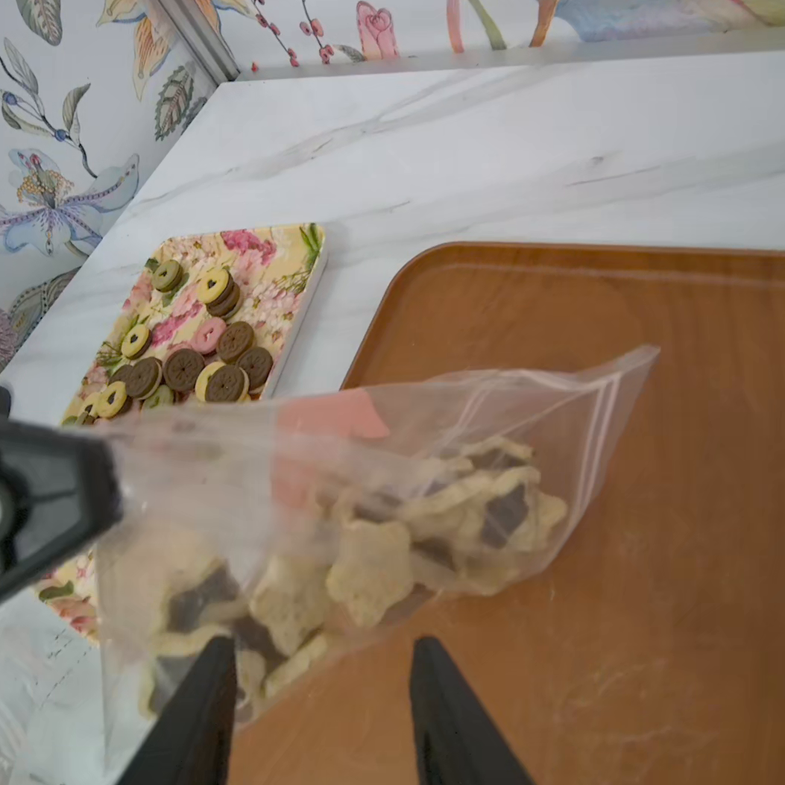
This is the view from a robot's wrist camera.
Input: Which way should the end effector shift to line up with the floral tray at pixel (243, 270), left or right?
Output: Easy: left.
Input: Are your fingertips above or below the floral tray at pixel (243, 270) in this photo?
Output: The fingertips appear below the floral tray at pixel (243, 270) in the photo.
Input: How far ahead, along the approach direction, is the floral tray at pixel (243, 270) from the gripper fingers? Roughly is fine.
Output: 35 centimetres along the approach axis.
